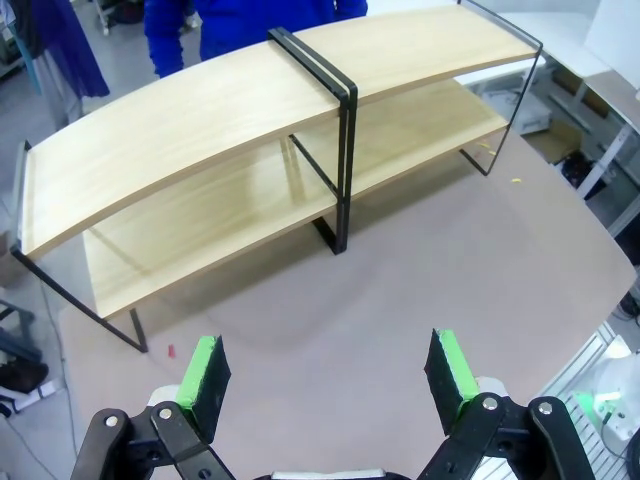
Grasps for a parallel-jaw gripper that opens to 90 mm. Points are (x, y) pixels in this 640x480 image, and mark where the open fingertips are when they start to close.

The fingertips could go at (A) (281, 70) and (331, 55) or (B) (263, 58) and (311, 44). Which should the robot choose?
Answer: A

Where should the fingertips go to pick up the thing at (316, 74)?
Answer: [[290, 77], [334, 58]]

